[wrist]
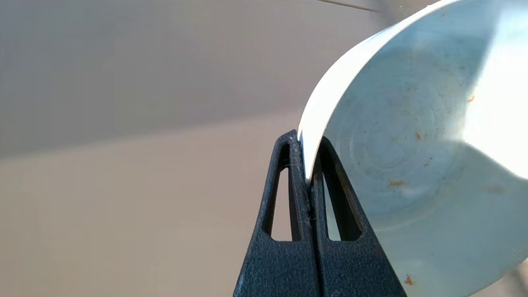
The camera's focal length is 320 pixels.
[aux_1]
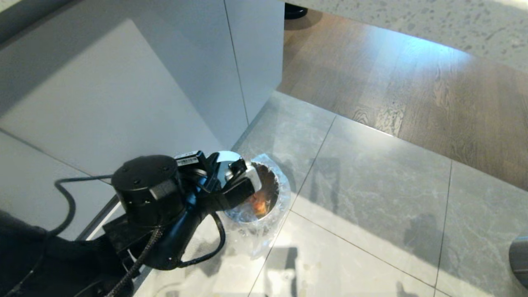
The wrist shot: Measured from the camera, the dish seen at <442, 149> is 178mm away.
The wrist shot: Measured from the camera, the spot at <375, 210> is 181mm away.
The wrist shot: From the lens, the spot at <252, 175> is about 347mm away.
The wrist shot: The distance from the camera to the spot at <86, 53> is 314mm.
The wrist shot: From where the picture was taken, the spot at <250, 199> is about 333mm away.
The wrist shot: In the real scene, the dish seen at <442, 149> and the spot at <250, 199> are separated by 200mm, point to point.
